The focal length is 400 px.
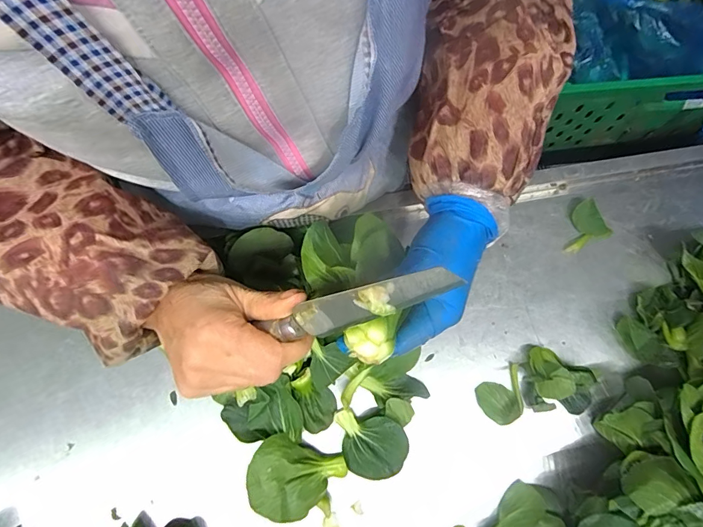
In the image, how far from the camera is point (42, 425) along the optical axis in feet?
1.44

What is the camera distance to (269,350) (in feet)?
0.83

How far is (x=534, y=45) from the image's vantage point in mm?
260

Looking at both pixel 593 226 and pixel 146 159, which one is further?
pixel 593 226

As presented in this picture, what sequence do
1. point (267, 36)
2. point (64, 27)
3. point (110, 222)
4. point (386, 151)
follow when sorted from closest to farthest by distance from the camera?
point (64, 27) → point (267, 36) → point (110, 222) → point (386, 151)

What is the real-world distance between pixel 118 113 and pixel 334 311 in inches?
5.75

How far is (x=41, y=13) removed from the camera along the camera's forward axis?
6.31 inches

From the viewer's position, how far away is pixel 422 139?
309 millimetres

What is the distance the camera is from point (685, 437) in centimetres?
31.6

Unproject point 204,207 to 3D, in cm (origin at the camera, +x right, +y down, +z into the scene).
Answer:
(-13.1, -5.0, 38.3)

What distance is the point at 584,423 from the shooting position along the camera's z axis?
40.2 centimetres

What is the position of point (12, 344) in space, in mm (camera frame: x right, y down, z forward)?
(-348, 85, 461)

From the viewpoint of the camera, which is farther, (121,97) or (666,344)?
(666,344)

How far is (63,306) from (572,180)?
1.621 ft

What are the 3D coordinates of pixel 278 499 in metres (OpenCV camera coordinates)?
(-0.065, 0.218, 0.381)

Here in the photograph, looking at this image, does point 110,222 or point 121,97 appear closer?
point 121,97

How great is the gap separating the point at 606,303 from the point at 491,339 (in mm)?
142

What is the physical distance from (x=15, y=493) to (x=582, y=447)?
1.846 feet

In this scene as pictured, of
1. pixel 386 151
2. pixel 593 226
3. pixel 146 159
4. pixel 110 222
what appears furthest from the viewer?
pixel 593 226

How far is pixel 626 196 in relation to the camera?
0.46 meters

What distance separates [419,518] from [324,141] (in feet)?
1.20

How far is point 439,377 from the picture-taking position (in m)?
0.42

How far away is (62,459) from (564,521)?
0.49 metres
